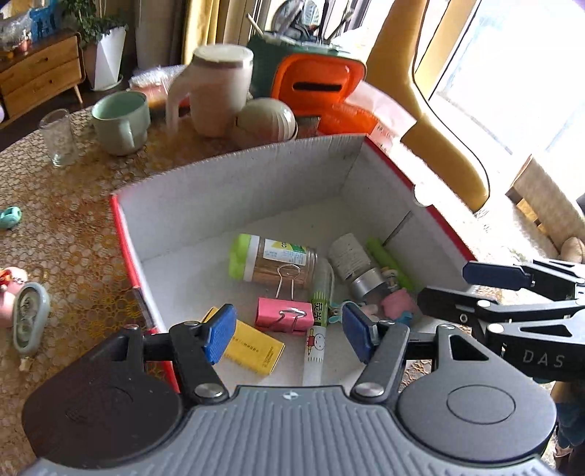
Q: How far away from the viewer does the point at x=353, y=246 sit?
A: Looks like 28.3 centimetres.
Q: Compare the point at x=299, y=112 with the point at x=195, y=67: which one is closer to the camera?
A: Going with the point at x=195, y=67.
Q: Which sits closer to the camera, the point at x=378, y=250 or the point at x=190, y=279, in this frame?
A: The closer one is the point at x=190, y=279.
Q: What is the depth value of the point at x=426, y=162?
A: It's roughly 80.8 centimetres from the lens.
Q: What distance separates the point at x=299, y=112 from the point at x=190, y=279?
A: Around 33.7 centimetres.
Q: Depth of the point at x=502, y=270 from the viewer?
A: Its depth is about 16.0 centimetres.
